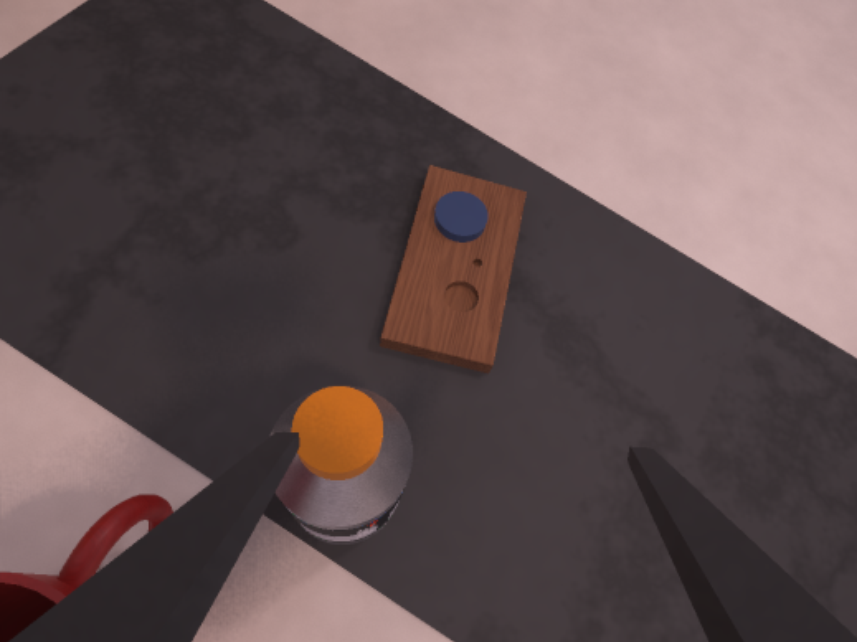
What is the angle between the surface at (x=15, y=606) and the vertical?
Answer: 0 degrees
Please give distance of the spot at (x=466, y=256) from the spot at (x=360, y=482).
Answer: 7.2 inches
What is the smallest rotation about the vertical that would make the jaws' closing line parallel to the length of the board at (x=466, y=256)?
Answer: 81 degrees
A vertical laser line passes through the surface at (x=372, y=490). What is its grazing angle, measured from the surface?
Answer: 33 degrees
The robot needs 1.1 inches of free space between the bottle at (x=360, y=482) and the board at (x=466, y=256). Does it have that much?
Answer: yes
